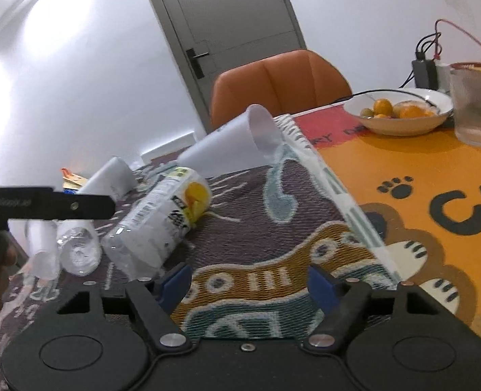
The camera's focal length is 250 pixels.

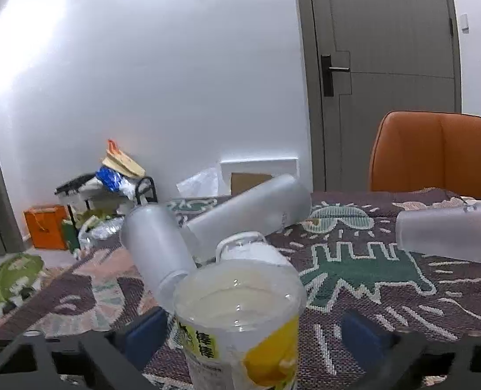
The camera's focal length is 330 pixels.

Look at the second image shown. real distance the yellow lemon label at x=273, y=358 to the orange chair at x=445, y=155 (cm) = 88
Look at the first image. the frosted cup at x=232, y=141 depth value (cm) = 32
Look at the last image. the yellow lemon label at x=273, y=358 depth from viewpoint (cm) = 13
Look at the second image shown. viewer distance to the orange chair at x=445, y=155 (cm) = 78
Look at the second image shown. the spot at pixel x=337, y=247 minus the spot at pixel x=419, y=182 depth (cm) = -35
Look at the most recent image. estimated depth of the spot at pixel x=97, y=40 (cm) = 184
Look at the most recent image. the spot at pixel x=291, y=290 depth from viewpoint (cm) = 15
